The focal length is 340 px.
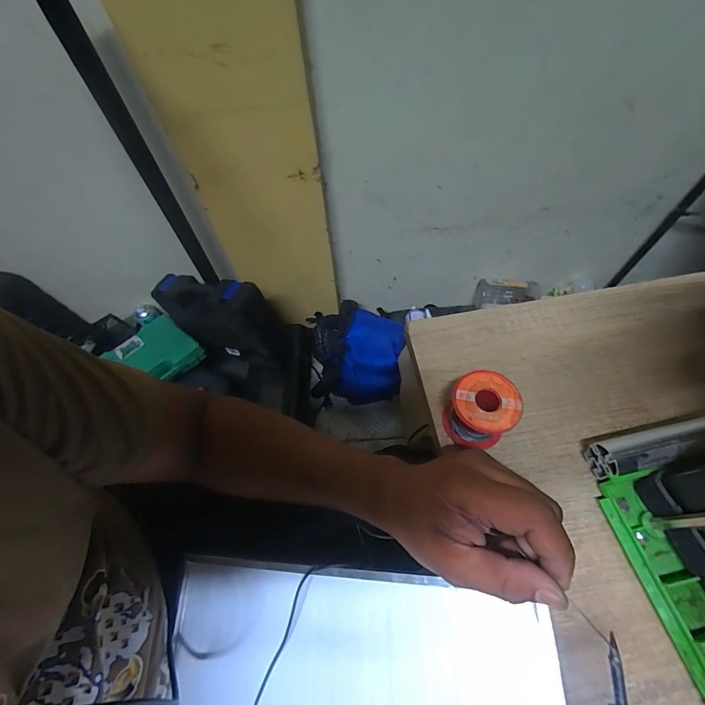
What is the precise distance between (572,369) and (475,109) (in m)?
0.56

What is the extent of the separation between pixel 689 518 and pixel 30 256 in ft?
4.05

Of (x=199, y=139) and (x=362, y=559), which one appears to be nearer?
(x=362, y=559)

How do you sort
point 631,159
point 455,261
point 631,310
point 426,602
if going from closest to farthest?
point 426,602 < point 631,310 < point 631,159 < point 455,261

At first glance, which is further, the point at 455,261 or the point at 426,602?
the point at 455,261

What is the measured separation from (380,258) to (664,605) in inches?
35.33

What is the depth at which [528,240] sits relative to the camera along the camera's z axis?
962 mm

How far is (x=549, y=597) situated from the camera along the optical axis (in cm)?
19.0

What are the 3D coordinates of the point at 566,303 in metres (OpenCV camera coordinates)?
(0.234, -0.054, 0.376)

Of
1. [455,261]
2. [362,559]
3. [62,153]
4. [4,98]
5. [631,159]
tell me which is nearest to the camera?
[362,559]

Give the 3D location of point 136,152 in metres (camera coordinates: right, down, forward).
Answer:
(-0.407, -0.376, 0.649)

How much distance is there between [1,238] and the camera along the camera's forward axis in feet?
2.59

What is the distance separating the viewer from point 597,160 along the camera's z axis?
2.512ft

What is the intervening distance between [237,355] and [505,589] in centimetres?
94.9

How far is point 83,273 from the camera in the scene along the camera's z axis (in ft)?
3.02

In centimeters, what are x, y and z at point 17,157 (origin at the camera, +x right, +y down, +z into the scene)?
(-62.8, -36.7, 64.7)

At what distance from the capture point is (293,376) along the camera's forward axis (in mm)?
1126

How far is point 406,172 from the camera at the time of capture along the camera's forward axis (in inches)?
29.17

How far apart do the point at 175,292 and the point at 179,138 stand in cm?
36.6

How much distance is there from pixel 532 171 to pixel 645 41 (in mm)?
247

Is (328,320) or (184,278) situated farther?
(328,320)

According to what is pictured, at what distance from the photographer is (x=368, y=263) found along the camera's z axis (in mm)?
1022

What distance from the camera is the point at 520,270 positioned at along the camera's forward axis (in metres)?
1.05
